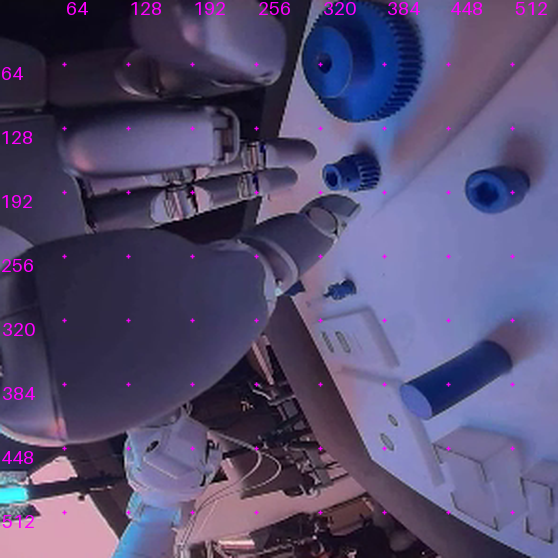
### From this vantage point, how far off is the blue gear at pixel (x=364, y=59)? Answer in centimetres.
Approximately 7.8 centimeters.

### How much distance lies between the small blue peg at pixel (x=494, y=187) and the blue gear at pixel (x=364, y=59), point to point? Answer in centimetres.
approx 6.9 centimeters

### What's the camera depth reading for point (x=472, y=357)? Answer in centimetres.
Somewhere near 9.4 centimeters.

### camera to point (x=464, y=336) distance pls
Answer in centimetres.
About 11.8 centimeters.

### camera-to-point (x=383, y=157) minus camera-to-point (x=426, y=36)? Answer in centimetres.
The gap is 5.6 centimeters.

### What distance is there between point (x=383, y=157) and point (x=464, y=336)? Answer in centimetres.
It's about 9.8 centimeters.

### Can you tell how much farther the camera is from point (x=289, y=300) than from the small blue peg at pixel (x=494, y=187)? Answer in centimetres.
It's 33.0 centimeters farther away.

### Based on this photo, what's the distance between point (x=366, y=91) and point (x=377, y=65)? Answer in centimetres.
approx 1.3 centimeters

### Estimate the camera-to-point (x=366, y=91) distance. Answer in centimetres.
Roughly 9.2 centimeters from the viewpoint.

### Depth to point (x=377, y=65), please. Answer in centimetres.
Close to 8.0 centimeters.

